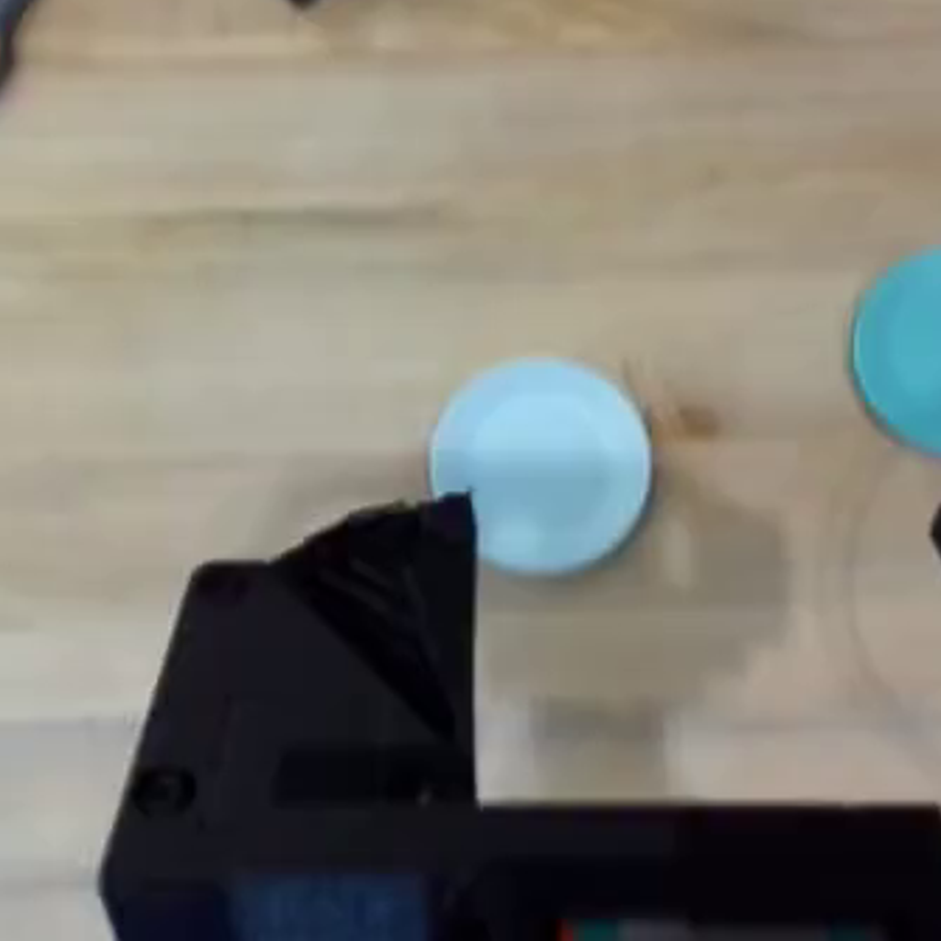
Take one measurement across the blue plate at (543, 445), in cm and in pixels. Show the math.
Actual span ~ 11.3 cm
Edge pixels: (481, 377), (610, 551)
Span in pixels = sqrt((610 - 481)**2 + (551 - 377)**2) = 217 px
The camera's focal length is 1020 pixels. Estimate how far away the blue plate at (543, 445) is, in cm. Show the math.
Depth = focal length * actual span / span in pixels = 1020 * 11.3 / 217 = 53.1 cm
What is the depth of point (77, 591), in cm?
54.2
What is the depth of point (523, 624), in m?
0.536
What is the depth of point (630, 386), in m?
0.548
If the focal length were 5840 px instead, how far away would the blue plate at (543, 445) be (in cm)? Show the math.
Depth = focal length * actual span / span in pixels = 5840 * 11.3 / 217 = 304.1 cm
